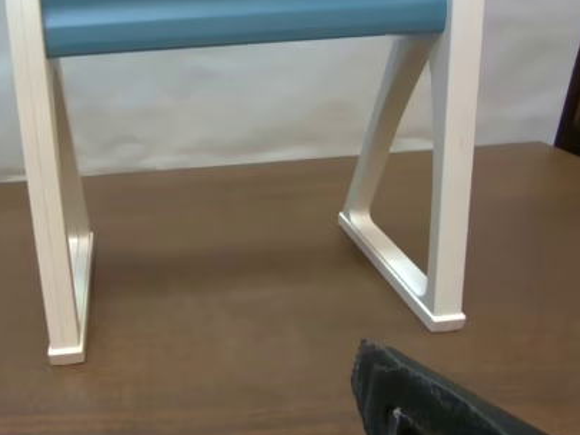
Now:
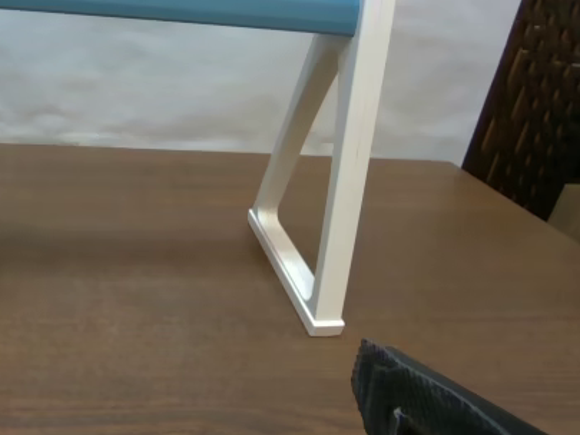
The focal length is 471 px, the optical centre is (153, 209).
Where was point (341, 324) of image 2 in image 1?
[462, 317]
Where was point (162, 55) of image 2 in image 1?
[229, 73]
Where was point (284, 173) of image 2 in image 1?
[374, 173]
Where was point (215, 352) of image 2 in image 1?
[337, 355]
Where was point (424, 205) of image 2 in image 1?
[522, 189]
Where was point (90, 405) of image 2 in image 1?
[228, 414]
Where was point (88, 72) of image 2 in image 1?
[160, 99]
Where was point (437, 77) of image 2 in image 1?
[515, 57]
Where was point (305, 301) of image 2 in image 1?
[419, 297]
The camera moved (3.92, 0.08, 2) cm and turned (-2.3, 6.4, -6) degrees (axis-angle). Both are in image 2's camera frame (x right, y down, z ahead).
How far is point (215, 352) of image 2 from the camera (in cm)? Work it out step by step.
In image 1: (337, 355)
Lens distortion: small
Corrected for the turn = (337, 355) rotated by (2.3, -6.4, 6) degrees = (263, 345)
Shift in x = 263 - 215 = 48 px
Pixels from centre = 263 - 153 = 110 px
Depth = (focal length * move right - pixels from centre * move ahead) / shift = (471 * 3.92 - 110 * 2) / 48 = (1846.32 - 220) / 48 = 1626.32 / 48 = 33.9 cm
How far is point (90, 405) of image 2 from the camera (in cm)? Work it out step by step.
In image 1: (228, 414)
Lens distortion: small
Corrected for the turn = (228, 414) rotated by (2.3, -6.4, 6) degrees = (154, 394)
Shift in x = 154 - 90 = 64 px
Pixels from centre = 154 - 153 = 1 px
Depth = (focal length * move right - pixels from centre * move ahead) / shift = (471 * 3.92 - 1 * 2) / 64 = (1846.32 - 2) / 64 = 1844.32 / 64 = 28.8 cm
